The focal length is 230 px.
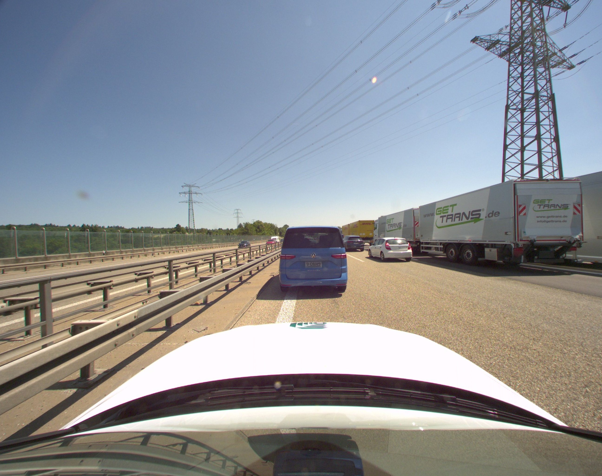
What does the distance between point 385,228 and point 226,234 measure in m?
53.3

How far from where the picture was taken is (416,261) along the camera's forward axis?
43.7ft

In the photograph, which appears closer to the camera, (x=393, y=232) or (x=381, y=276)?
(x=381, y=276)

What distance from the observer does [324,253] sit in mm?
5735

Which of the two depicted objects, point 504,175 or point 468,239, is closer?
point 468,239

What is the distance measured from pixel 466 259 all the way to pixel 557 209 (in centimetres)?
391

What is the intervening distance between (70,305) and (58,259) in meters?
23.2

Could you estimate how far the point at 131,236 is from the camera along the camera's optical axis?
30364 millimetres

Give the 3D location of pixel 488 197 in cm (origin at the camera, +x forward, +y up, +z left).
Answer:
(1007, 172, -817)

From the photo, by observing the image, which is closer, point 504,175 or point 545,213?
point 545,213

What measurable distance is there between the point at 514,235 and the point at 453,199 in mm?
4071

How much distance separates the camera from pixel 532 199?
861cm

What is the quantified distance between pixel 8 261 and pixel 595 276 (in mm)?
34951

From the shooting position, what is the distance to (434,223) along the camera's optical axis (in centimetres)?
1421

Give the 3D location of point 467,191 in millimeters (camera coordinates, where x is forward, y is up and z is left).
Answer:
(11087, 2177, -8007)

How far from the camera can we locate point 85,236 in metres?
24.4

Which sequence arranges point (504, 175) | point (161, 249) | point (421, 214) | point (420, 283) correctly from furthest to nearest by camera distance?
point (504, 175), point (161, 249), point (421, 214), point (420, 283)

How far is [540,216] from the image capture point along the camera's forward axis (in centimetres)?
871

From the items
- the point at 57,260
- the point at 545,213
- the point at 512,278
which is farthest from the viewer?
the point at 57,260

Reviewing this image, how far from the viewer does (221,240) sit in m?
62.5

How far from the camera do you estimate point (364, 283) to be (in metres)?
7.34

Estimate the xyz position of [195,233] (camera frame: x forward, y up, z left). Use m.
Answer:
(48.38, 0.61, 23.46)

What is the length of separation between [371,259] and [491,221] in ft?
23.3
